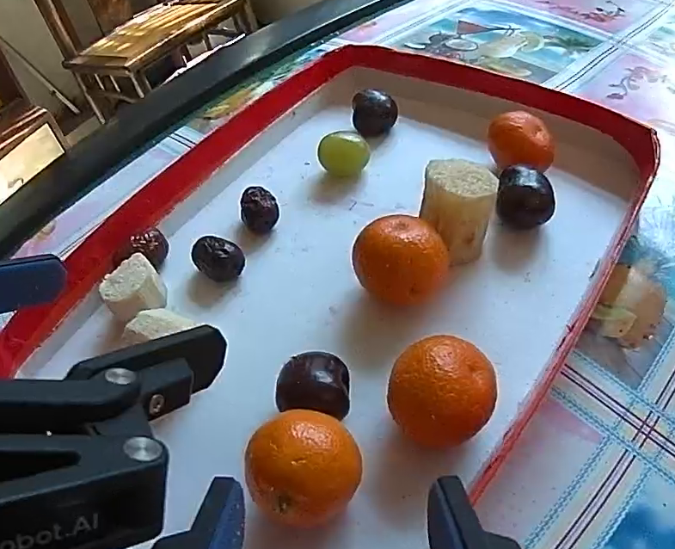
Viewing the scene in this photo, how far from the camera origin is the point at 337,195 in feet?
0.85

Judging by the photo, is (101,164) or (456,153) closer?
(456,153)

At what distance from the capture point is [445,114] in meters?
0.29

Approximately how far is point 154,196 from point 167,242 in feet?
0.09

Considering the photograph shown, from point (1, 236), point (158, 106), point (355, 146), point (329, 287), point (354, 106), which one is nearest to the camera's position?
point (329, 287)

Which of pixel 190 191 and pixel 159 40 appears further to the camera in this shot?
pixel 159 40

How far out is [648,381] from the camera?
0.565ft

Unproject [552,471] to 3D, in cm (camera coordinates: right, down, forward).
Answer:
(7.3, 6.4, 15.8)

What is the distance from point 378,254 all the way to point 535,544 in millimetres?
114

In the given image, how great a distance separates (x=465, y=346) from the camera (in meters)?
0.16

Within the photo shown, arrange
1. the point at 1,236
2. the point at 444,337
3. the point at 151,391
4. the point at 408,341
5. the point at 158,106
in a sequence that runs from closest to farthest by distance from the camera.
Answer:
the point at 151,391 → the point at 444,337 → the point at 408,341 → the point at 1,236 → the point at 158,106

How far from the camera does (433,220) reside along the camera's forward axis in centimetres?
20.8

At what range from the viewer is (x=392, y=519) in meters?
0.16

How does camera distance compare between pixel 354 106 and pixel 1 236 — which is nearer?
pixel 354 106

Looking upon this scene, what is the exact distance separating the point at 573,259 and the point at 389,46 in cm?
23.9

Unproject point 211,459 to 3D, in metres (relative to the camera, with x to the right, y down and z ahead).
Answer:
(-0.046, 0.066, 0.180)

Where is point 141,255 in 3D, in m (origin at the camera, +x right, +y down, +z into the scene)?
(-0.087, -0.010, 0.224)

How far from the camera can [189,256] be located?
251 millimetres

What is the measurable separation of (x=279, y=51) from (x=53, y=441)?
0.37 m

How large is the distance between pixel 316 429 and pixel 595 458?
9.7 centimetres

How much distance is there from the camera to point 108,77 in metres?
1.28

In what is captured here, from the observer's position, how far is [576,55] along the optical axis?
0.34 meters

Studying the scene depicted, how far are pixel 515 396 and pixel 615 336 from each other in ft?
0.17
